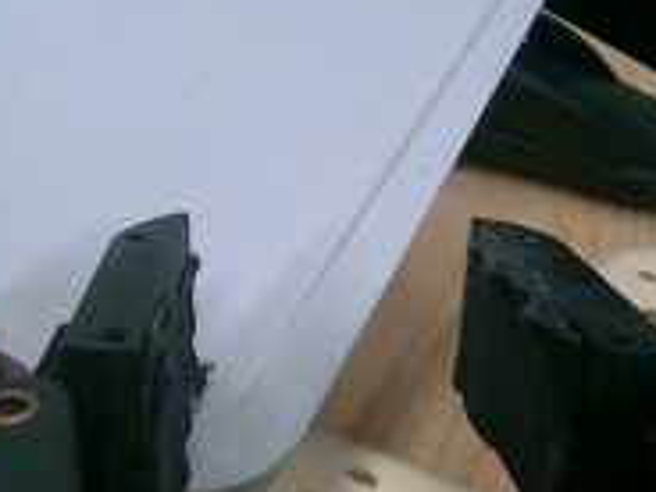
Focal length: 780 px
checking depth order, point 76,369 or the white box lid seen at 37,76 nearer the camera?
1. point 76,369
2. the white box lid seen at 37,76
1
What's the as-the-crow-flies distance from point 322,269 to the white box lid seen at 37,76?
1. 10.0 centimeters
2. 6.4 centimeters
2
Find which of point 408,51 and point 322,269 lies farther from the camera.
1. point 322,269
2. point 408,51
2
